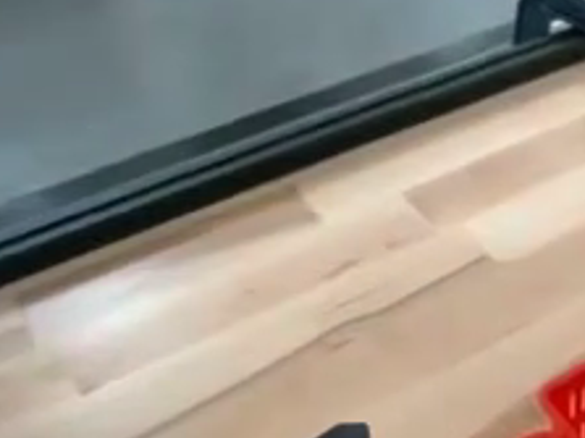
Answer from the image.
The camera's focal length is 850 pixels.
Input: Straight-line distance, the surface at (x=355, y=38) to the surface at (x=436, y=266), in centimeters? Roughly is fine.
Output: Around 188 centimeters
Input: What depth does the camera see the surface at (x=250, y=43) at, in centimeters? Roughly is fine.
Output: Around 232 centimeters
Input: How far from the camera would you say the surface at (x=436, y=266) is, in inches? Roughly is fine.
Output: Around 20 inches
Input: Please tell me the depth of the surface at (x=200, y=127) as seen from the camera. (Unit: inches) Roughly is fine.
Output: Around 82 inches
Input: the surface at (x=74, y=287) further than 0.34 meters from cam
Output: Yes
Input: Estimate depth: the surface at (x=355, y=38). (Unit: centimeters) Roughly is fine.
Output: Around 230 centimeters
